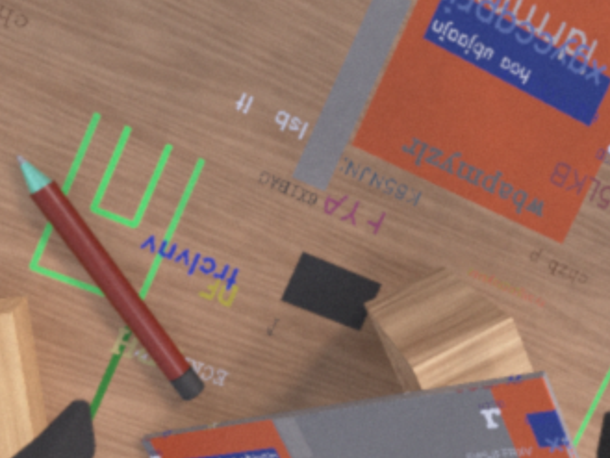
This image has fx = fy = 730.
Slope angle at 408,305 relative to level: 90°
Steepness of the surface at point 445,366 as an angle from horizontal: 1°
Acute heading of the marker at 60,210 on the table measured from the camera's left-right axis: 58°
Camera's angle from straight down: 13°
